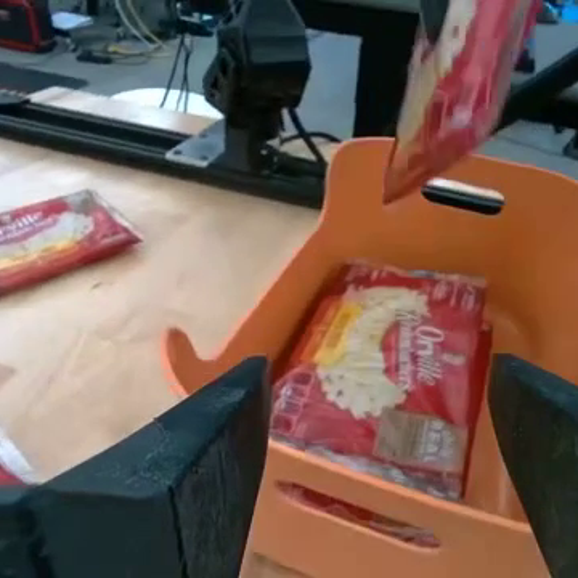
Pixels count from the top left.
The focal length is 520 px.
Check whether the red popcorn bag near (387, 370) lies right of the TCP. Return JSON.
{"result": true}
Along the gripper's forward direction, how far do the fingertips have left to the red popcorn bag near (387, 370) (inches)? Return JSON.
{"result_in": 6.5}
